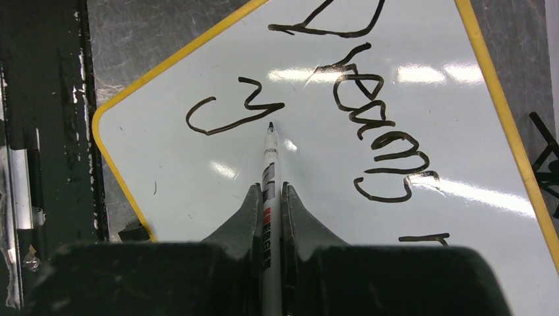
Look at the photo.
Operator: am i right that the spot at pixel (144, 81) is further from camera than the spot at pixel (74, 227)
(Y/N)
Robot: N.
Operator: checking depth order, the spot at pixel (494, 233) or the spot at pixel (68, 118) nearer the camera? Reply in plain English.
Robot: The spot at pixel (494, 233) and the spot at pixel (68, 118) differ in depth, and the closer of them is the spot at pixel (494, 233).
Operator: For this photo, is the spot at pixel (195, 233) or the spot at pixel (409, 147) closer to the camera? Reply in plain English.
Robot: Between the spot at pixel (195, 233) and the spot at pixel (409, 147), the one more in the foreground is the spot at pixel (409, 147).
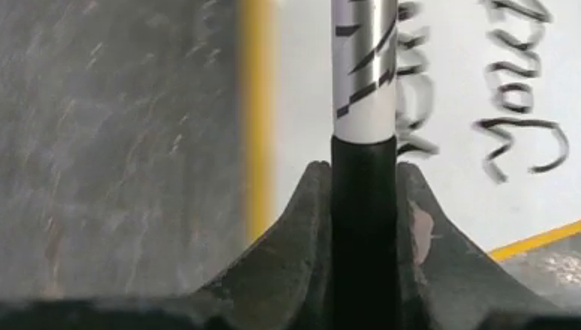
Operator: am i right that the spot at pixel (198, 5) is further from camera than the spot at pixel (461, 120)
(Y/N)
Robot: Y.
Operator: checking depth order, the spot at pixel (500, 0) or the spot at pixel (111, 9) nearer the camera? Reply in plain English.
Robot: The spot at pixel (500, 0) and the spot at pixel (111, 9) differ in depth, and the closer of them is the spot at pixel (500, 0).
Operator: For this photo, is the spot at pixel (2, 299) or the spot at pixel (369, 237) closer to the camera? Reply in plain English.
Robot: Between the spot at pixel (2, 299) and the spot at pixel (369, 237), the one more in the foreground is the spot at pixel (369, 237).
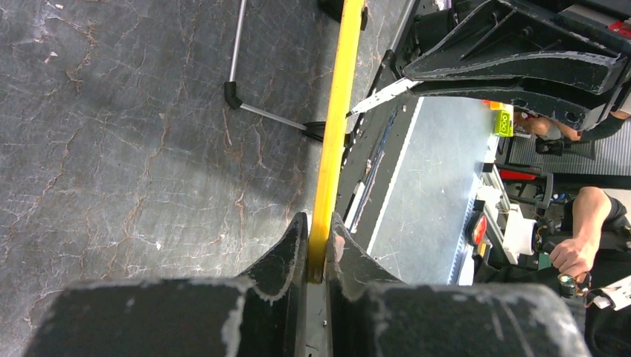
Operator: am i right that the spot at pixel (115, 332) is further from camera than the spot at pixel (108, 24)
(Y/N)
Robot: N.
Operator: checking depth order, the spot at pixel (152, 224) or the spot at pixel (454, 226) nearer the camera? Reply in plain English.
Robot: The spot at pixel (152, 224) and the spot at pixel (454, 226) differ in depth, and the closer of them is the spot at pixel (152, 224).
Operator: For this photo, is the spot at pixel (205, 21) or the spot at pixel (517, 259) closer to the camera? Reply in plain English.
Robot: Between the spot at pixel (205, 21) and the spot at pixel (517, 259), the one more in the foreground is the spot at pixel (205, 21).
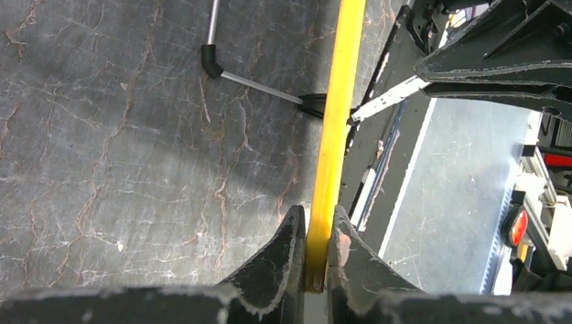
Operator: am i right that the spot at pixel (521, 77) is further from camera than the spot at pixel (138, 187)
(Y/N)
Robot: N.
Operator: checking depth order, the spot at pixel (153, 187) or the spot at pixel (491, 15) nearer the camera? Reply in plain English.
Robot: The spot at pixel (153, 187) and the spot at pixel (491, 15) differ in depth, and the closer of them is the spot at pixel (491, 15).
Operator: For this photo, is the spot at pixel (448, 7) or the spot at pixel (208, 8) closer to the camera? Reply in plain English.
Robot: Between the spot at pixel (448, 7) and the spot at pixel (208, 8), the one more in the foreground is the spot at pixel (208, 8).
